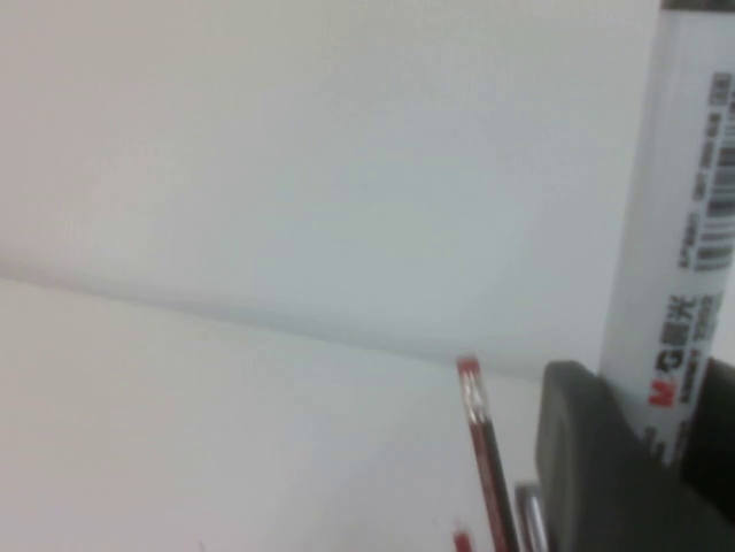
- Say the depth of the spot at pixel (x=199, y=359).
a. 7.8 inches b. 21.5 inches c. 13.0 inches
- b
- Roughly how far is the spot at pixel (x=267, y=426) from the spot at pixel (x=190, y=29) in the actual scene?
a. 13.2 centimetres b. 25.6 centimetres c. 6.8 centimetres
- b
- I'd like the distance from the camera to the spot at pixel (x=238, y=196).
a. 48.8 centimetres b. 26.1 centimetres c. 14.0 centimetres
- a
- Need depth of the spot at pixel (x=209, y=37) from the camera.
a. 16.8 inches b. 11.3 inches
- a
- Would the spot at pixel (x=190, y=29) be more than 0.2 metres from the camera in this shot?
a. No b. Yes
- b
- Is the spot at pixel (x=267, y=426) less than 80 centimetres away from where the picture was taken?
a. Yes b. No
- a
